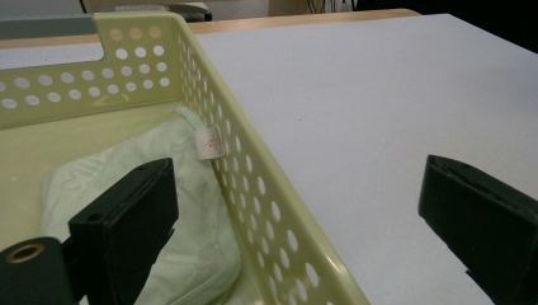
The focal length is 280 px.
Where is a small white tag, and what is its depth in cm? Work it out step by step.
Location: (209, 149)
Endpoints: (206, 129), (211, 157)
Span in the image = √((211 - 206)² + (157 - 129)²) = 28 px
Physical span ≈ 2.0 cm
Depth = focal length × physical span / span in the image = 280 × 2.0 / 28 = 20.0 cm
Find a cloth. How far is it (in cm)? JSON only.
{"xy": [194, 270], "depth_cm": 14.3}
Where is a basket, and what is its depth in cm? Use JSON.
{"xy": [154, 73], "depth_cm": 25.3}
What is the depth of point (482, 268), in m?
0.069
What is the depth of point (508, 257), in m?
0.063
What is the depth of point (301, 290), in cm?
11.5
